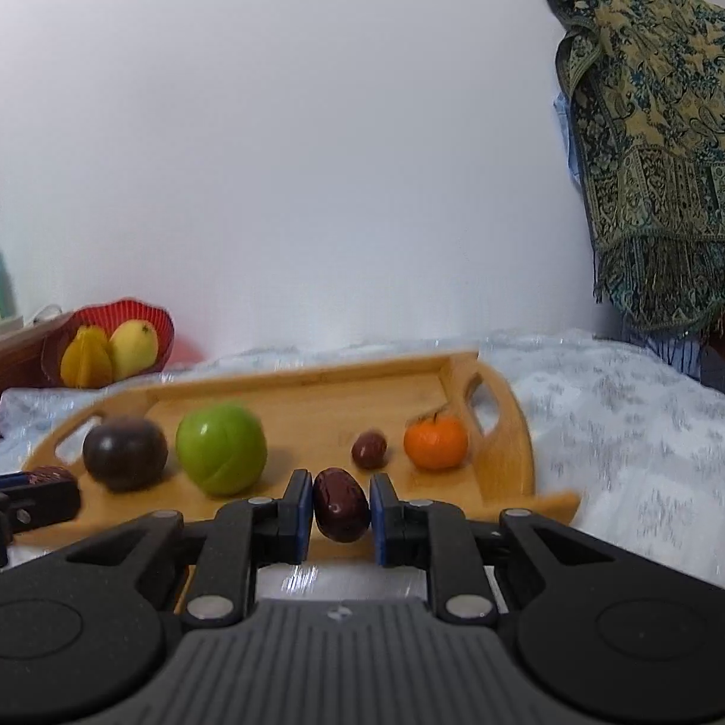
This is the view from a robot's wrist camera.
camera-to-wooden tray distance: 44.8 cm.
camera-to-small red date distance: 27.7 cm.
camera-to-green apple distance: 25.0 cm.
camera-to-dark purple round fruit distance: 27.7 cm.
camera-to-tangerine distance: 26.1 cm.
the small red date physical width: 2.3 cm.
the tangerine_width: 4.1 cm.
